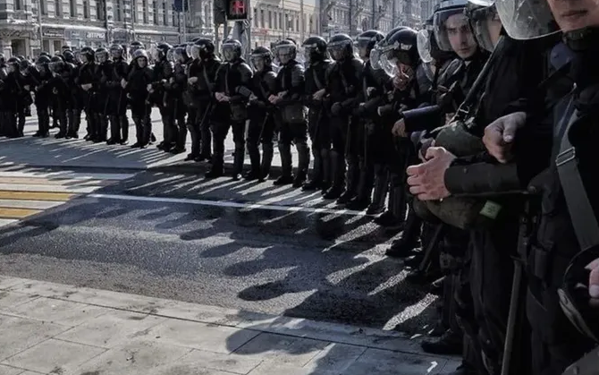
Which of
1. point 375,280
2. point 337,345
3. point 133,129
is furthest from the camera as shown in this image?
point 133,129

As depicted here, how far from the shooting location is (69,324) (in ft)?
16.0

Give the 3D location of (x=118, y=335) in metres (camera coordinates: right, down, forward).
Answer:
(-1.13, 0.92, 4.70)

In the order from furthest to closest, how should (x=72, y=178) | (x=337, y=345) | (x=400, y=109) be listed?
(x=72, y=178), (x=400, y=109), (x=337, y=345)

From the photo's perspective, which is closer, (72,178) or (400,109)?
(400,109)

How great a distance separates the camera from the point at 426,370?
4.25m

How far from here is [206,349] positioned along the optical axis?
4.48m

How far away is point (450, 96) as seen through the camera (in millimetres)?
3928

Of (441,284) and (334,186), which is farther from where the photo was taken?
(334,186)

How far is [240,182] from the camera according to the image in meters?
11.1

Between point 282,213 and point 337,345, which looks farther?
point 282,213

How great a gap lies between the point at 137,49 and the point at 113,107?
1306 mm

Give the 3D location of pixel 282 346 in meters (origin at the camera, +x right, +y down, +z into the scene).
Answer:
(-0.10, 0.94, 4.56)

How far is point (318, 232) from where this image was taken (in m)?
7.97

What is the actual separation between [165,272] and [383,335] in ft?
7.49

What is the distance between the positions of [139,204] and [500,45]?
7.05 meters

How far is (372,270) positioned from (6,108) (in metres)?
13.0

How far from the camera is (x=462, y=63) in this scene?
430 centimetres

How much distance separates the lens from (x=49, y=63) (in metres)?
16.7

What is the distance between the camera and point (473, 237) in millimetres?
2935

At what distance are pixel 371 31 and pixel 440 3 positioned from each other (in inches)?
199

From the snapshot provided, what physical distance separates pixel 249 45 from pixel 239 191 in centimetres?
404

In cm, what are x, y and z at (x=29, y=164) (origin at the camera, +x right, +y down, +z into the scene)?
(-472, -41, 1313)
